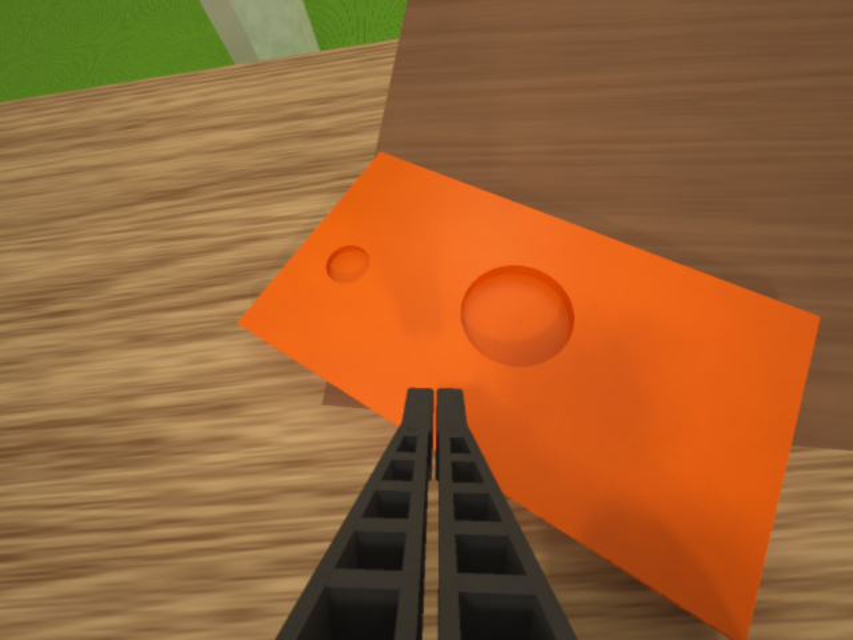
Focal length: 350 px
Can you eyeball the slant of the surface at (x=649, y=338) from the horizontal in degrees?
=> 0
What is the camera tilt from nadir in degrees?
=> 24
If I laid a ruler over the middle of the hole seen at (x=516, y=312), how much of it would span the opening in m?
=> 0.05
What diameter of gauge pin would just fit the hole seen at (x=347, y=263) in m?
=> 0.02
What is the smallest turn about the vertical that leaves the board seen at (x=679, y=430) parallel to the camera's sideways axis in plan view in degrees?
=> 31
